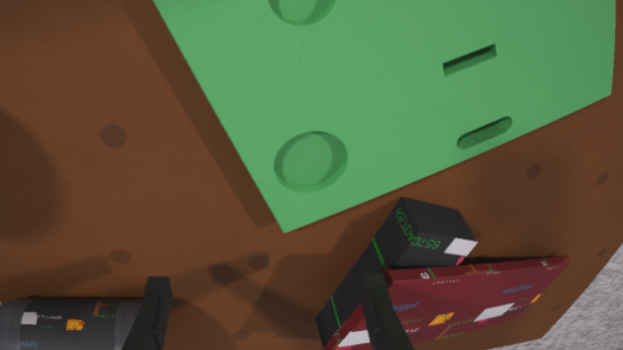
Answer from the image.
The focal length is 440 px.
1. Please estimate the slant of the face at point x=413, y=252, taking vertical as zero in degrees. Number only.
90
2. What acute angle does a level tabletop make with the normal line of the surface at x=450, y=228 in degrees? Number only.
0
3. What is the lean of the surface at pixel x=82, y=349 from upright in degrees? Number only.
36
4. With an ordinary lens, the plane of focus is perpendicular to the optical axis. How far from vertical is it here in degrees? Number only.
50
